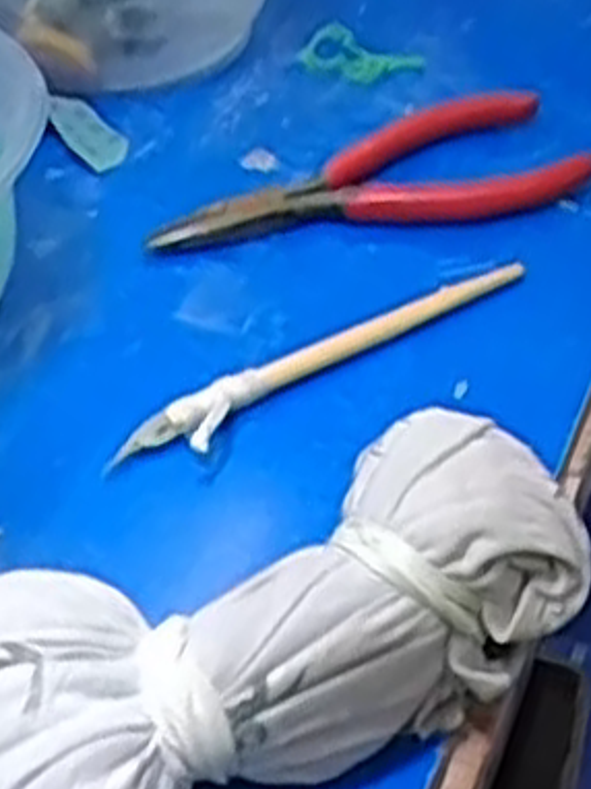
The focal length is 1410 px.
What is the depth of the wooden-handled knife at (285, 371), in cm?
35.1
